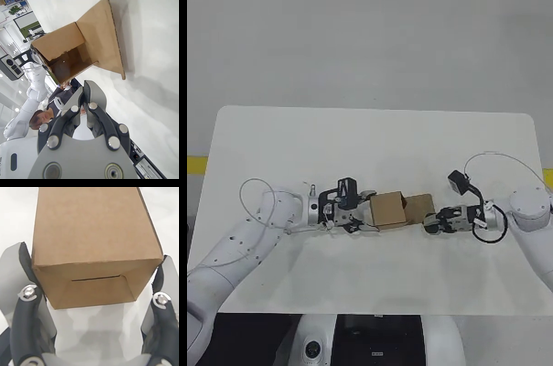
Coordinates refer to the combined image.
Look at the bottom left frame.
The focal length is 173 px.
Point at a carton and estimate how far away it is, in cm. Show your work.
Pixel: (93, 218)
Endpoints: (32, 247), (159, 243)
Size in pixels = √((159 − 32)² + (247 − 243)²) = 127 px
True size ≈ 8.0 cm
Depth = focal length × true size ÷ size in pixels = 173 × 8.0 ÷ 127 = 10.9 cm
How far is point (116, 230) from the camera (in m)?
0.113
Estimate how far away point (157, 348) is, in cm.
6.8
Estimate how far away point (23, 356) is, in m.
0.062
